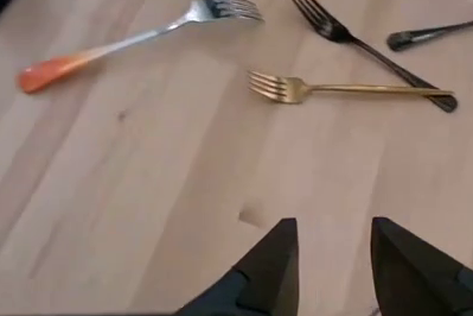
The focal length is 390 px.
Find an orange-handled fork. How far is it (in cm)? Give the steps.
Position in the image: (213, 7)
Edge pixels: (18, 75), (251, 2)
Size in pixels = sqrt((251 - 18)^2 + (75 - 2)^2) = 244 px
Physical size: about 19.4 cm
Distance from the camera = focal length * physical size / size in pixels = 390 * 19.4 / 244 = 31.0 cm
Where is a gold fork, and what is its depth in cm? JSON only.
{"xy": [285, 89], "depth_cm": 32.4}
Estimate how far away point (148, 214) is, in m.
0.278
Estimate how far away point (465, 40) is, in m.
0.379
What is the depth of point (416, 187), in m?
0.321
